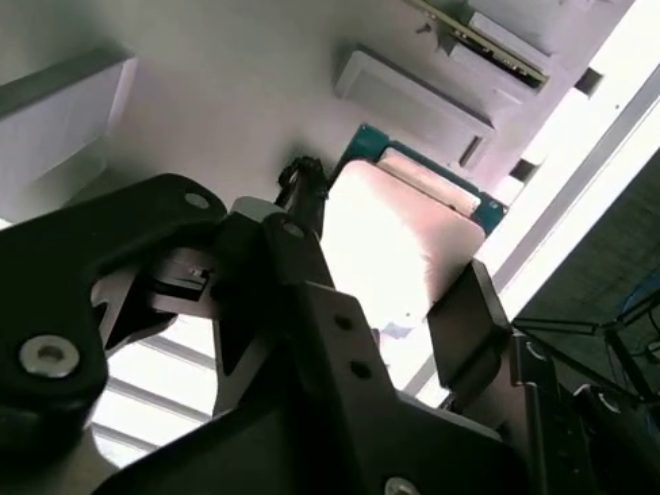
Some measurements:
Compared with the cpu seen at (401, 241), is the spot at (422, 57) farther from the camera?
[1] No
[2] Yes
2

